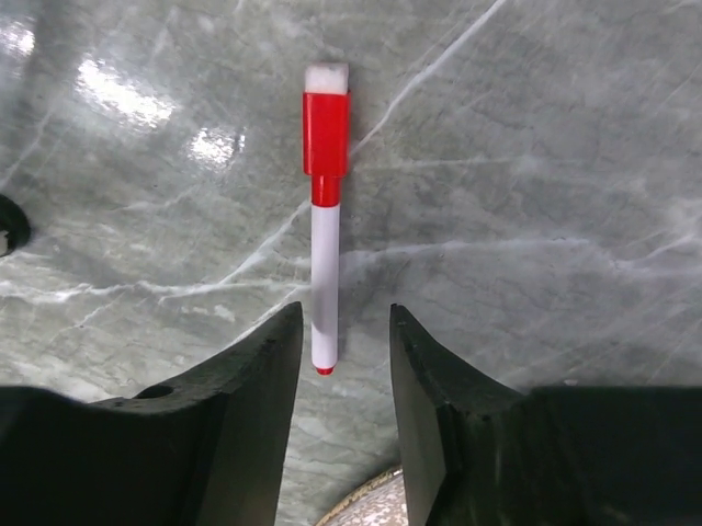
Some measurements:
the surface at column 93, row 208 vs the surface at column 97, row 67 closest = The surface at column 97, row 67
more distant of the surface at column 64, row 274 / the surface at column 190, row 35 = The surface at column 64, row 274
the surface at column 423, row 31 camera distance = 11.8 cm
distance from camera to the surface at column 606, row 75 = 12.0 cm
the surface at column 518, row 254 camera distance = 14.8 cm
